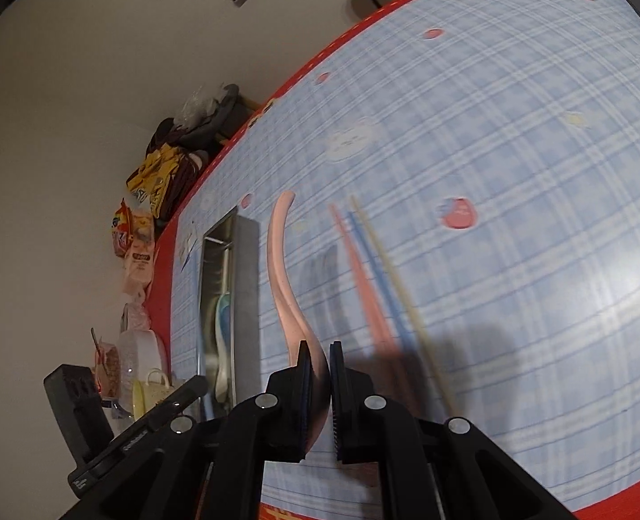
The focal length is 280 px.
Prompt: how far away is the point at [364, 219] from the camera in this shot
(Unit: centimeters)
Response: 23.5 centimeters or so.

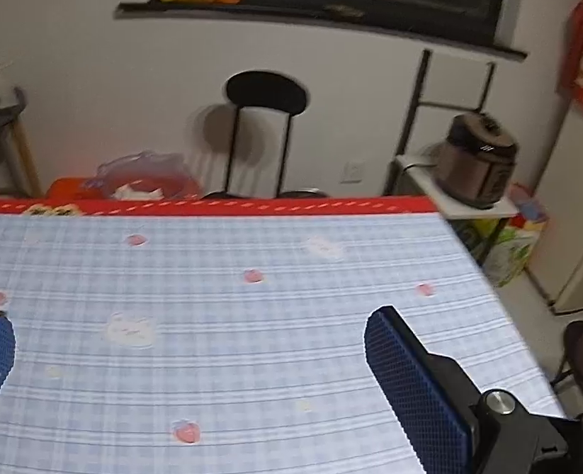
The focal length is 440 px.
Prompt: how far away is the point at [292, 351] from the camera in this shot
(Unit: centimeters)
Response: 52.5 centimeters or so.

